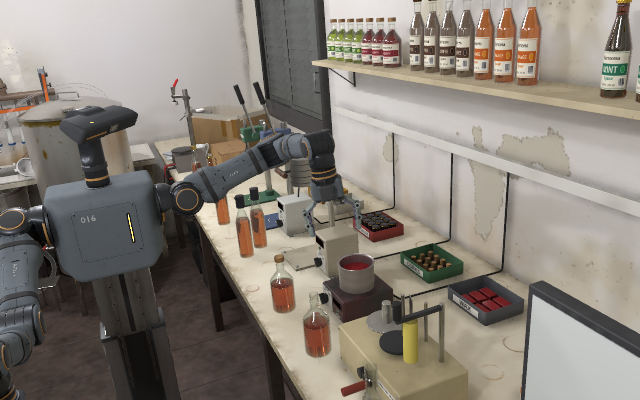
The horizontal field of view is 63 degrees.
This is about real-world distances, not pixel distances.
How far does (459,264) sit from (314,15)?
1.77m

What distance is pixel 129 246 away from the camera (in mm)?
1420

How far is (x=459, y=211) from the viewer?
2154mm

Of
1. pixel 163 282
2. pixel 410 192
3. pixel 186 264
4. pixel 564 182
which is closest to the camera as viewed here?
pixel 564 182

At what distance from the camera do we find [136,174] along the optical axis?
1491mm

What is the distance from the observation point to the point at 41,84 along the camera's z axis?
393.2cm

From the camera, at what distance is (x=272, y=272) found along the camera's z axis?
2093 millimetres

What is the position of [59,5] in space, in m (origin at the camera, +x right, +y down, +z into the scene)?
(-1.970, -1.471, 3.940)

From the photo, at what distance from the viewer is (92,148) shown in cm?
135.8

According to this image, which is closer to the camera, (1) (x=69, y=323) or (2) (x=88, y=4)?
(1) (x=69, y=323)

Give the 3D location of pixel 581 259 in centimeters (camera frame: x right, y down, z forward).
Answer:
(81.2, 18.5, 161.7)

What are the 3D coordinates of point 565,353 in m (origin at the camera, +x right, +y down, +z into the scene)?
(0.433, 0.271, 0.919)

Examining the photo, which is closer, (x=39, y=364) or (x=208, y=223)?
(x=208, y=223)

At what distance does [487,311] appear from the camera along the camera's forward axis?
168.6 centimetres

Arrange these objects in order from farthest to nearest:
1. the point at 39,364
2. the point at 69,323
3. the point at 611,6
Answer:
the point at 69,323
the point at 39,364
the point at 611,6

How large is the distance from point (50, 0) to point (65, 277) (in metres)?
2.14

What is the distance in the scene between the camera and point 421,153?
2.33 meters

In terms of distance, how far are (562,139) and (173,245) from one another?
370.9 centimetres

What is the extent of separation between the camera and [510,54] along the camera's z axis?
5.152 feet

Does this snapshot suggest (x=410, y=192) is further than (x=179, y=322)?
No

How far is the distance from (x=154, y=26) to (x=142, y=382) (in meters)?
3.29

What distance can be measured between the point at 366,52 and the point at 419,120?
38.8 centimetres

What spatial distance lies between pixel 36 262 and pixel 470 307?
1274 mm
